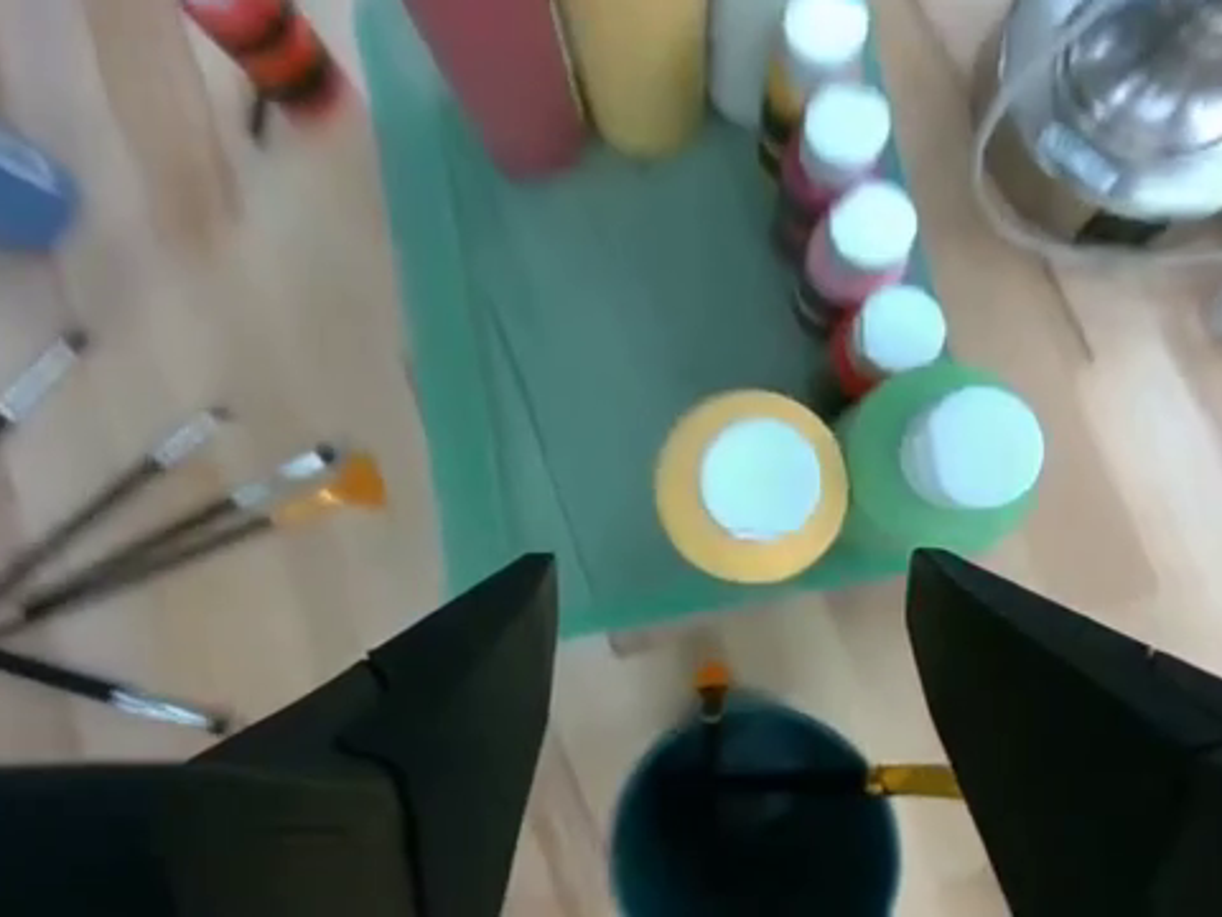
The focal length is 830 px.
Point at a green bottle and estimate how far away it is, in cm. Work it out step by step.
Location: (940, 434)
Endpoints: (846, 458), (1042, 458)
Size in pixels = 1042 - 846 = 196 px
Physical size ≈ 4.6 cm
Distance = focal length · physical size / size in pixels = 830 · 4.6 / 196 = 19.5 cm
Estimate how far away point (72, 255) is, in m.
0.366
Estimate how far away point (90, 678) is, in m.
0.343
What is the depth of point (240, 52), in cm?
31.7
